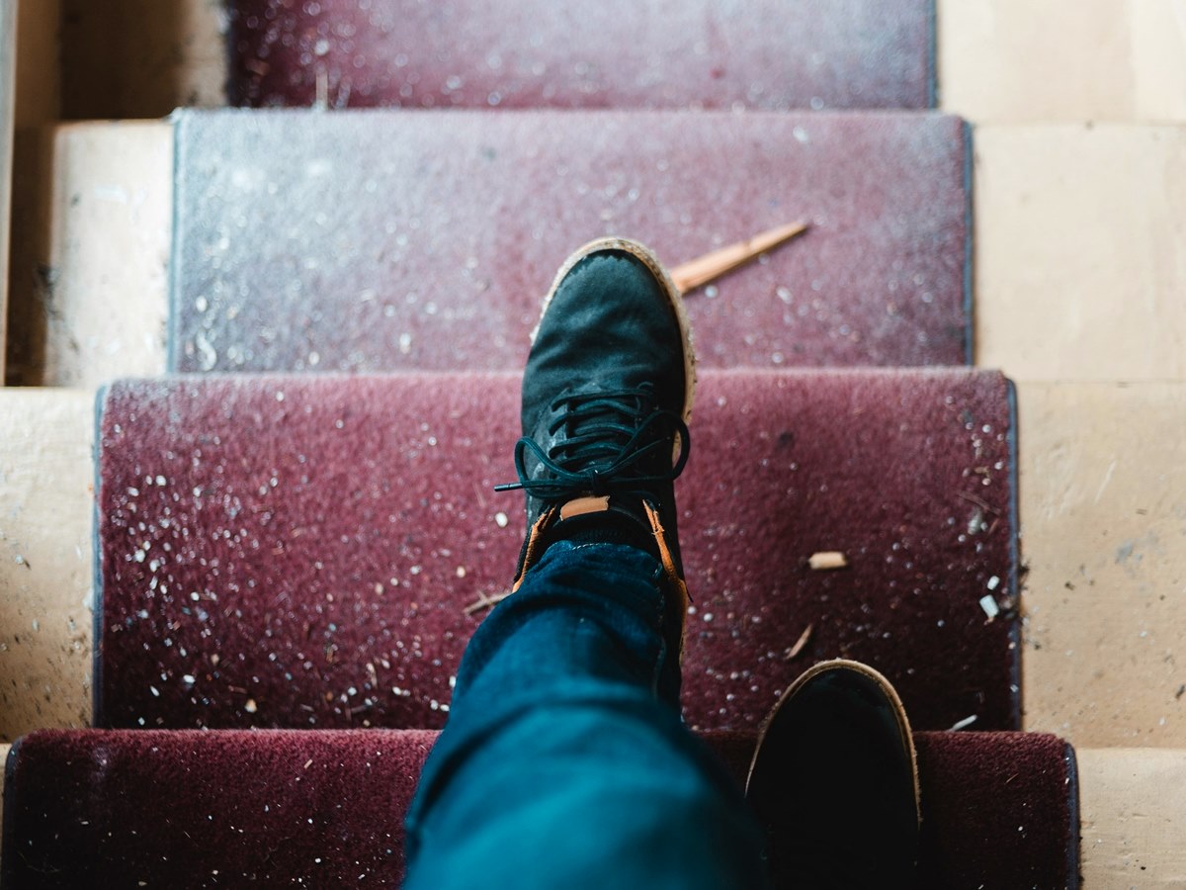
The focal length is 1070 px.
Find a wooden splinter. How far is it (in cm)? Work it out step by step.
Location: (730, 256)
Opposite edges: (675, 281), (805, 223)
Apparent size = sqrt((805 - 675)**2 + (281 - 223)**2) = 142 px
True size ~ 10.7 cm
Depth = focal length * true size / apparent size = 1070 * 10.7 / 142 = 80.6 cm
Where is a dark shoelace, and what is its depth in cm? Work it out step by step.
Location: (601, 446)
Opposite edges: (494, 487), (682, 420)
Apparent size = sqrt((682 - 494)**2 + (487 - 420)**2) = 200 px
True size ~ 13.5 cm
Depth = focal length * true size / apparent size = 1070 * 13.5 / 200 = 72.2 cm
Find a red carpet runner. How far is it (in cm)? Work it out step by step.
Location: (422, 534)
Opposite edges: (102, 548), (1013, 534)
Apparent size = sqrt((1013 - 102)**2 + (548 - 534)**2) = 911 px
True size ~ 61.1 cm
Depth = focal length * true size / apparent size = 1070 * 61.1 / 911 = 71.8 cm
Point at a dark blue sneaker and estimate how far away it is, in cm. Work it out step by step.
Location: (605, 405)
Opposite edges: (598, 538), (619, 238)
Apparent size = sqrt((619 - 598)**2 + (538 - 238)**2) = 301 px
True size ~ 20.9 cm
Depth = focal length * true size / apparent size = 1070 * 20.9 / 301 = 74.3 cm
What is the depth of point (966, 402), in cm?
71.9
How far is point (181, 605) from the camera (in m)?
0.713
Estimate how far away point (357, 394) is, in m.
0.724
